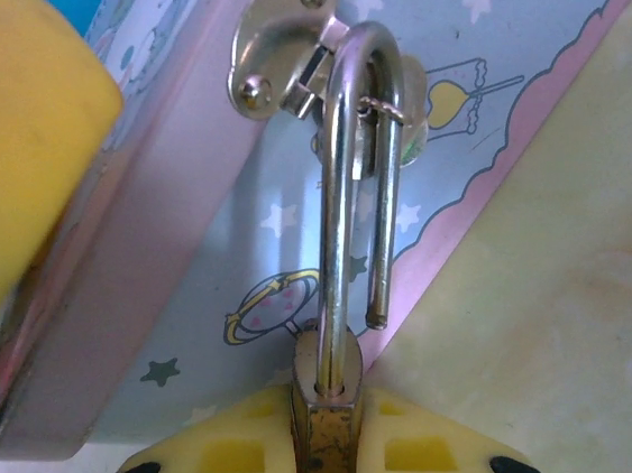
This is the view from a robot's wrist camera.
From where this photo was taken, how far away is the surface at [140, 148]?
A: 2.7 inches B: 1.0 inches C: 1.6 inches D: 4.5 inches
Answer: A
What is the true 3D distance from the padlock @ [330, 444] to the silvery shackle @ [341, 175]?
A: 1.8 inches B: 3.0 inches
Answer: A
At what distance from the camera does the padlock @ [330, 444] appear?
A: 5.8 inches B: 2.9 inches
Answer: B
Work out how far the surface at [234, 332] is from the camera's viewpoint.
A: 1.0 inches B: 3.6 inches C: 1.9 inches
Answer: B
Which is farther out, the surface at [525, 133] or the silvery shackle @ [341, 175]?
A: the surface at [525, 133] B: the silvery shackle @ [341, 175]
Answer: A
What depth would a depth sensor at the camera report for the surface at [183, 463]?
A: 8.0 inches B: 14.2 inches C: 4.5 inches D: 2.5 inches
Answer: D
